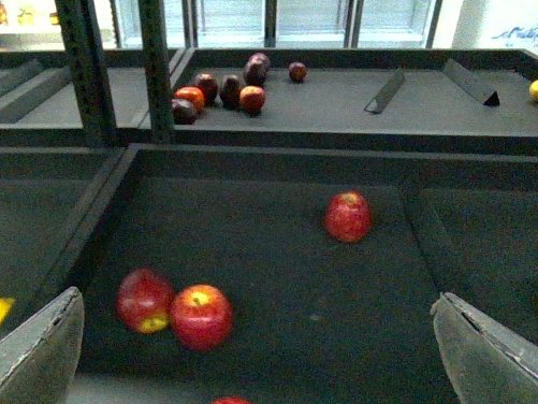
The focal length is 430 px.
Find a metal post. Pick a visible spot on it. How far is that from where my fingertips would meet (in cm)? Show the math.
Where the fingertips would meet: at (257, 306), depth ~ 10.0 cm
Metal post: at (74, 44), depth ~ 82.7 cm
Ahead = object depth - fingertip depth = 82.7 - 10.0 = 72.7 cm
Right of the fingertips ~ -29.8 cm
Down from the fingertips ~ -34.5 cm
Distance = sqrt(ahead**2 + right**2 + down**2) = sqrt(72.7**2 + (-29.8)**2 + (-34.5)**2) = 85.8 cm
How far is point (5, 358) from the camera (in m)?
0.074
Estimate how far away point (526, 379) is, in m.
0.073
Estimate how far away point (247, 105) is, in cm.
117.3
